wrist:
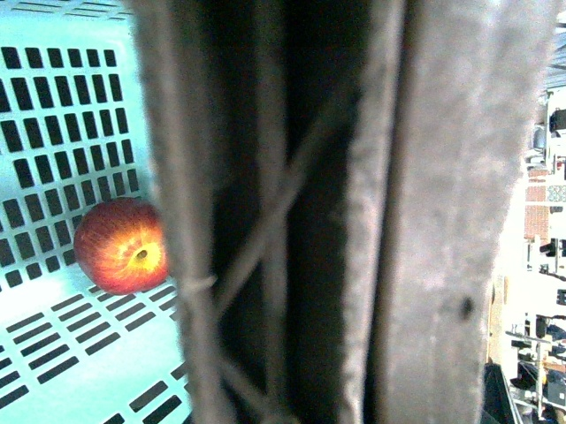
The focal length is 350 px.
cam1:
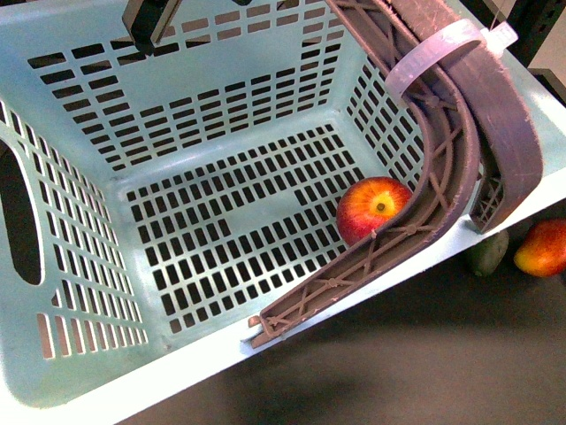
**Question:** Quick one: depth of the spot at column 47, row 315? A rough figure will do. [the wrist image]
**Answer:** About 27 centimeters.

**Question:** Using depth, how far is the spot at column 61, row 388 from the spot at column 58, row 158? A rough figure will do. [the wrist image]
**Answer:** About 16 centimeters.

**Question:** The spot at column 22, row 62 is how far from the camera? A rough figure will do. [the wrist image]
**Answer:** About 22 centimeters.

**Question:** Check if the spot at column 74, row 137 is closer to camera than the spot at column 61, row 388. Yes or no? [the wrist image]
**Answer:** No.

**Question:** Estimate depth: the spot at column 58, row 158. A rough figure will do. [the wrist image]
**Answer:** About 26 centimeters.

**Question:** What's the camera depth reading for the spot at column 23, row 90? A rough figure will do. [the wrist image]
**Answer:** About 23 centimeters.

